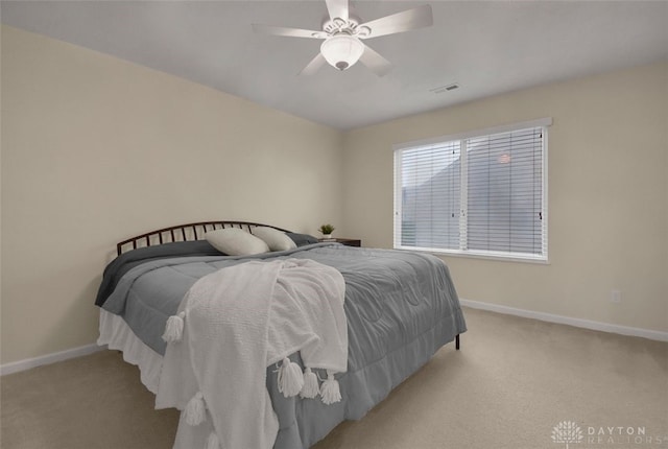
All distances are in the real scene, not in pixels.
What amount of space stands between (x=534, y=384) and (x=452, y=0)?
8.57ft

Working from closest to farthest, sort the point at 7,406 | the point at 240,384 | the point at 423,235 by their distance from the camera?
the point at 240,384, the point at 7,406, the point at 423,235

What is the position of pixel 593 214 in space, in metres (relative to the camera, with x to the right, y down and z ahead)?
(2.63, -0.10, 3.14)

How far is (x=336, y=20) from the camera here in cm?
181

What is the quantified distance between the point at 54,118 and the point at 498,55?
3.75 metres

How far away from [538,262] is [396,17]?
3.03m

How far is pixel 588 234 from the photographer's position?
10.4 feet

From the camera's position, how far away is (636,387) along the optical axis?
204cm

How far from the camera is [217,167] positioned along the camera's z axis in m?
3.51

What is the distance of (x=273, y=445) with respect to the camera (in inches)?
45.1

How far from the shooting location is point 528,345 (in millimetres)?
2744

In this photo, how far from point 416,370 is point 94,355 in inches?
104

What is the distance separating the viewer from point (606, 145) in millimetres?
3061

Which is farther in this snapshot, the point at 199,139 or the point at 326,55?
the point at 199,139

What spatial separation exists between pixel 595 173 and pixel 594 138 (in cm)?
36

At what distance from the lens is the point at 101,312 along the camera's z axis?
8.11ft

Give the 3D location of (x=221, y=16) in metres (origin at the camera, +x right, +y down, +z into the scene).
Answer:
(-0.80, -1.48, 2.19)

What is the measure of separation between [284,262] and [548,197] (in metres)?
3.10

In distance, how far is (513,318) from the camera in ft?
11.3

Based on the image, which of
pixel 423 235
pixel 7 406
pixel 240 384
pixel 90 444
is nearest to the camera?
pixel 240 384

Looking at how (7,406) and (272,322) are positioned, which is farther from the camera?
(7,406)

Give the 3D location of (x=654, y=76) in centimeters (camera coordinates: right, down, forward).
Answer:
(295, -136, 284)

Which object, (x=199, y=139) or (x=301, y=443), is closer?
(x=301, y=443)
